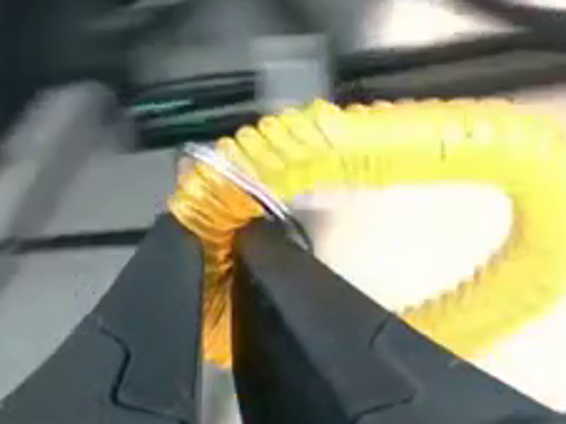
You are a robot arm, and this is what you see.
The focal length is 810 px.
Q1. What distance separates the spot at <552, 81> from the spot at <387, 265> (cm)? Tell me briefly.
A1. approx 20.7 centimetres

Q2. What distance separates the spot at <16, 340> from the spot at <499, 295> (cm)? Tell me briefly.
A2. approx 230.1 centimetres

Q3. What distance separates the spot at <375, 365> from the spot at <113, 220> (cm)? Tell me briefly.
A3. approx 246.1 centimetres

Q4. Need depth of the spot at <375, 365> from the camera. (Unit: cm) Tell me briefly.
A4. Maybe 7.0 centimetres.

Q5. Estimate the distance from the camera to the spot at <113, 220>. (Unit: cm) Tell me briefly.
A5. Its depth is about 247.3 centimetres.

